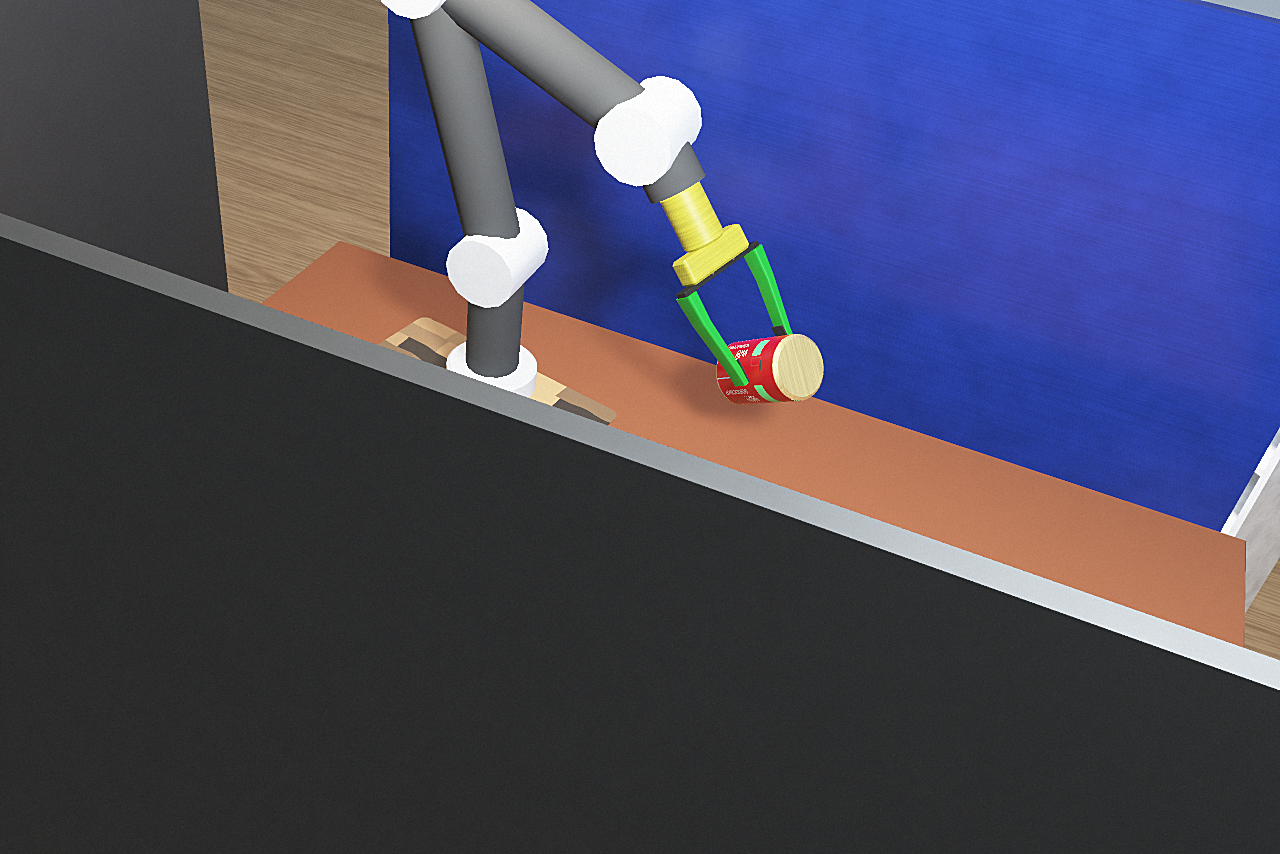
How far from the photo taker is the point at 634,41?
65.27 inches

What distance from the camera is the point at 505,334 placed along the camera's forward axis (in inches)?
60.17

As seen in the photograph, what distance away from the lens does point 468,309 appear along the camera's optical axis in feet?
5.019

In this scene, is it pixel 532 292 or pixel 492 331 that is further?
pixel 532 292

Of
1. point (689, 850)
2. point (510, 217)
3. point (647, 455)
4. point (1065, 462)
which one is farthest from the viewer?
point (1065, 462)

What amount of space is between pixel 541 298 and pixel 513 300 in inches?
18.01

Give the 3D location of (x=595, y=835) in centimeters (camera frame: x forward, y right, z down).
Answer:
(85.7, -3.0, 27.8)

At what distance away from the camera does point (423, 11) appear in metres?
1.292

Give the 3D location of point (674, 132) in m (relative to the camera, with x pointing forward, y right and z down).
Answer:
(1.306, 0.036, -0.306)

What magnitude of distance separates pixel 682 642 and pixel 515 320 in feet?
2.844

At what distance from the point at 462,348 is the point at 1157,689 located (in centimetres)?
112.8

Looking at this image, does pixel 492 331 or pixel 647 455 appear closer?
pixel 647 455

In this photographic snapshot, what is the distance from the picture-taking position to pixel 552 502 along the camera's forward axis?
2.270 feet

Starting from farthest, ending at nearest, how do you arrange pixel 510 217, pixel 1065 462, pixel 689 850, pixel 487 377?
pixel 1065 462 > pixel 487 377 > pixel 510 217 > pixel 689 850

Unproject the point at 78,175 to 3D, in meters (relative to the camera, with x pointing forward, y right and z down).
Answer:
(1.597, -0.713, -0.319)

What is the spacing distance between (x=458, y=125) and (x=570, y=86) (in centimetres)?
14.3

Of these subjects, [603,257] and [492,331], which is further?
[603,257]

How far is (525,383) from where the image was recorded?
1.569m

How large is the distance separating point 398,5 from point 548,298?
2.303 ft

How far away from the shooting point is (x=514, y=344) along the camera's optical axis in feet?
5.086

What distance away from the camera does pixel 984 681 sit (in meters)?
0.646

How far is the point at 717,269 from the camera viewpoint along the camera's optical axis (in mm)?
1386

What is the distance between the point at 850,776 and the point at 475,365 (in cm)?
93.7
